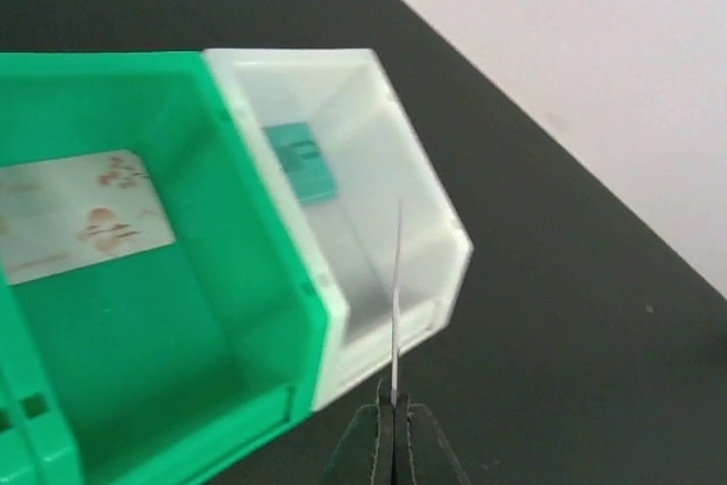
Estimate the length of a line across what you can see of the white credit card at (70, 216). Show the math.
Physical size ≈ 5.6 cm
Edge pixels: (55, 159), (83, 265)
Size in pixels = √((83 - 55)² + (265 - 159)²) = 110 px
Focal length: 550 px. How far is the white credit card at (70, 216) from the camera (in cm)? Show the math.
Depth = focal length · physical size / size in pixels = 550 · 5.6 / 110 = 28.0 cm
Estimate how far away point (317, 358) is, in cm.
25.6
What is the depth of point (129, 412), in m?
0.248
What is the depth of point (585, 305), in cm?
54.9
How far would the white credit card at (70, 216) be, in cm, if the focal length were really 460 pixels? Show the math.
Depth = focal length · physical size / size in pixels = 460 · 5.6 / 110 = 23.4 cm
